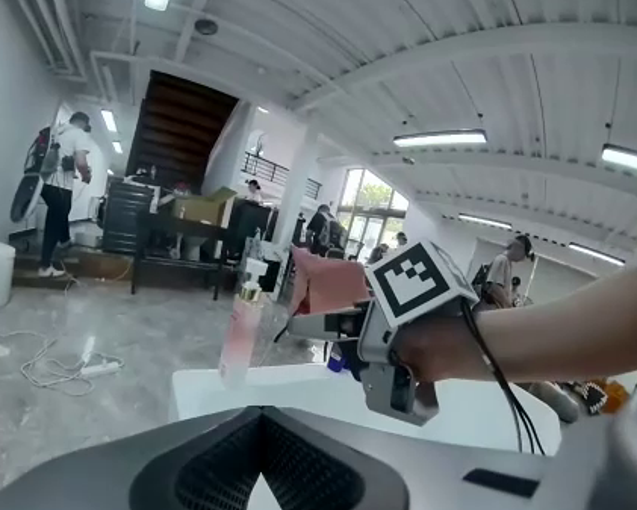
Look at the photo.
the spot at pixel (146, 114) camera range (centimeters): 272.8
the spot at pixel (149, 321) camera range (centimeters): 142.8
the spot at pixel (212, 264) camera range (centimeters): 273.5
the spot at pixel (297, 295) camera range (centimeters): 176.3
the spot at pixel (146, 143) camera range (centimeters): 310.0
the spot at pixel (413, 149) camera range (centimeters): 374.7
